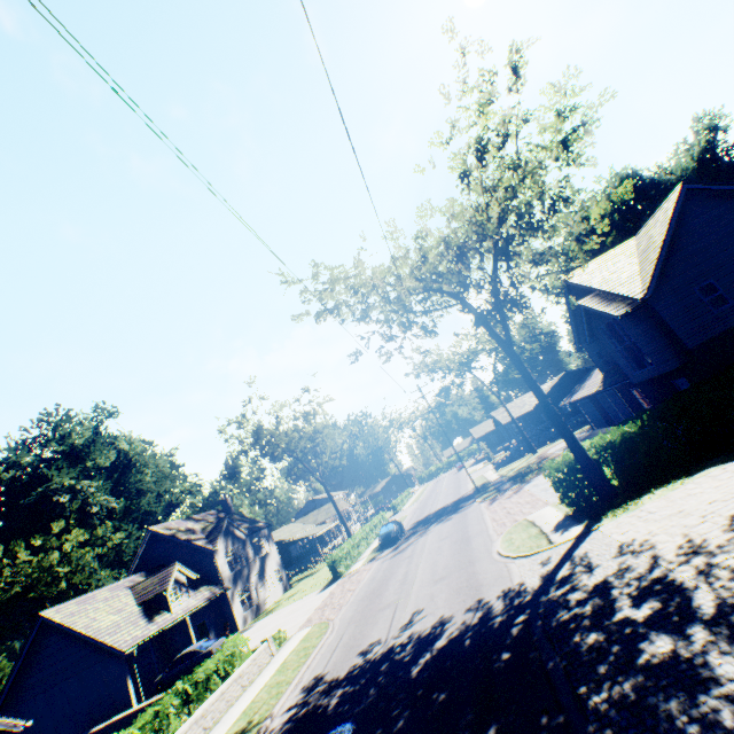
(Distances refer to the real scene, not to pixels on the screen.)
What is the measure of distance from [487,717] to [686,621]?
164 inches

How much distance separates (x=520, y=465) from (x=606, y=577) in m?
32.0

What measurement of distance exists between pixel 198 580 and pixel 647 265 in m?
40.2

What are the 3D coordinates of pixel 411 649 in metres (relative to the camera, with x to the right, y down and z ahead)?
(1.38, 8.83, 11.46)

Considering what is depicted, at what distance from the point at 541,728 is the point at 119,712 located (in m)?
27.0

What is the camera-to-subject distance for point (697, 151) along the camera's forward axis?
42.8 metres

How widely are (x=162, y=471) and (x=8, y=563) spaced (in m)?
27.3

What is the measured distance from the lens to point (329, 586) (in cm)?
2872

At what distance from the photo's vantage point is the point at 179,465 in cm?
7169

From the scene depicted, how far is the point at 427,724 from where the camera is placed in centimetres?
781

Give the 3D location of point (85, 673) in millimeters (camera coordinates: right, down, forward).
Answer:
(-17166, 18704, 22375)

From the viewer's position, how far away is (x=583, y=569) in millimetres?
10594

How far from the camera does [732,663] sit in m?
5.57

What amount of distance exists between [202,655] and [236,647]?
8080 millimetres

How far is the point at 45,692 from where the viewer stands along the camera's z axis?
22.7 metres

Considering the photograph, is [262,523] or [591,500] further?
[262,523]

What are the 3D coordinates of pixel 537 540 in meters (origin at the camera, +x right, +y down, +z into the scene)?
(6.79, 6.93, 14.63)

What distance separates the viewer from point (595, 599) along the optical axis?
8875 millimetres

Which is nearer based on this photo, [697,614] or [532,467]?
[697,614]

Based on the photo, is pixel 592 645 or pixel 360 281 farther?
pixel 360 281

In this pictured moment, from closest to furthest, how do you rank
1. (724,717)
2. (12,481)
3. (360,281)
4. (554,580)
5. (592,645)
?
(724,717) < (592,645) < (554,580) < (360,281) < (12,481)

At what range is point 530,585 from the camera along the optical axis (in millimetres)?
11430

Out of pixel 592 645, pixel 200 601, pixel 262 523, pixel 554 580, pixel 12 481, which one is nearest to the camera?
pixel 592 645
